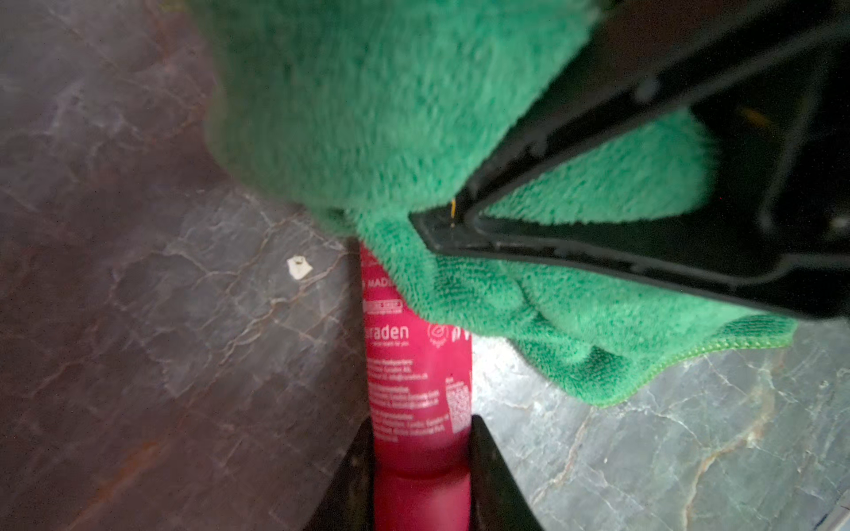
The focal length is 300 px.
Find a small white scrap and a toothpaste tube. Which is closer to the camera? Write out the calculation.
Small white scrap: pixel (299, 268), depth ≈ 9.7 cm
Toothpaste tube: pixel (416, 376), depth ≈ 7.6 cm
Depths: 7.6 < 9.7
Answer: toothpaste tube
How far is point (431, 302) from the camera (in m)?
0.08
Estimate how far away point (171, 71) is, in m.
0.09
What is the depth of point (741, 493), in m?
0.13
